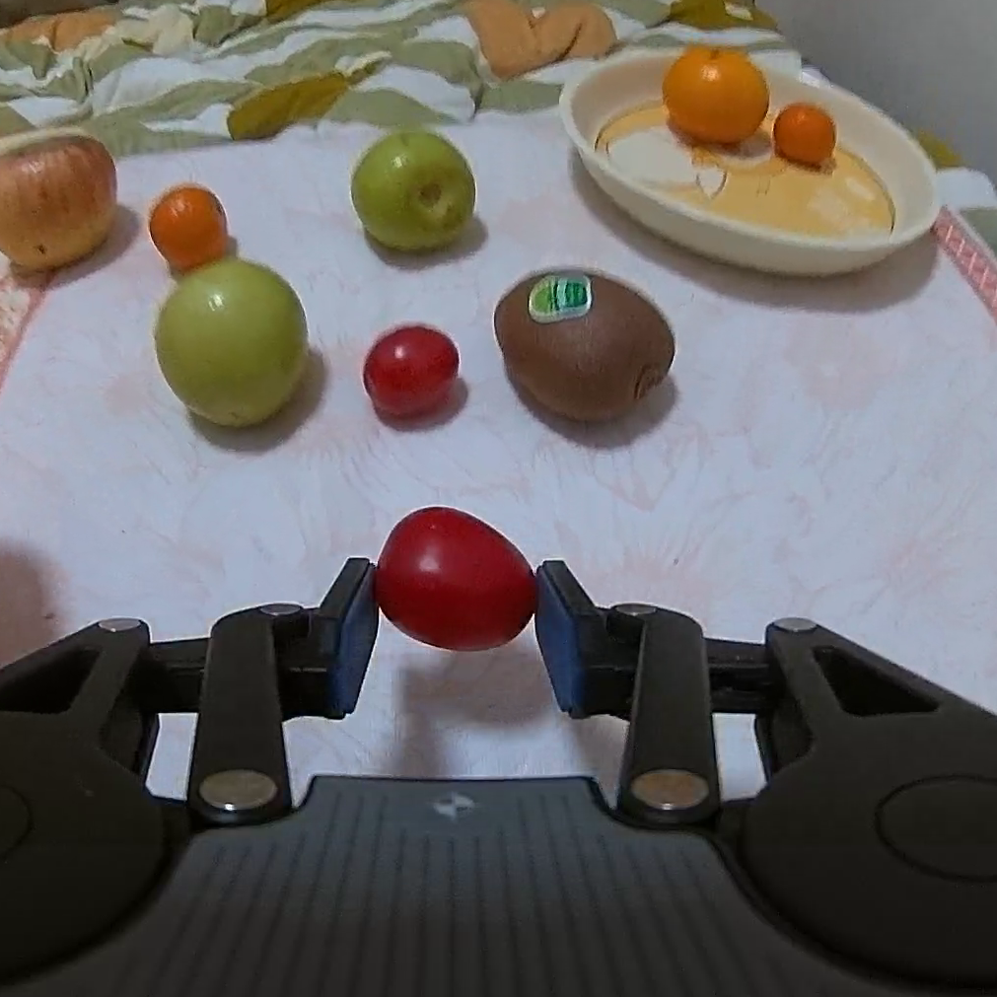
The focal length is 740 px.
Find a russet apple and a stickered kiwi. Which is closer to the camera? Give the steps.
Russet apple: pixel (47, 199), depth ≈ 28.9 cm
Stickered kiwi: pixel (585, 349), depth ≈ 22.8 cm
Compare the depths: 22.8 < 28.9
Closer: stickered kiwi
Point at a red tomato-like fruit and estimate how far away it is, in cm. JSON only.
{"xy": [457, 581], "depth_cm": 13.3}
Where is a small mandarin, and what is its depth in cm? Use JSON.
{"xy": [187, 226], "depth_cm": 29.9}
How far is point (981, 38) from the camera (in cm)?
66.6
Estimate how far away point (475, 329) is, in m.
0.284
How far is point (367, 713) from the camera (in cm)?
18.6
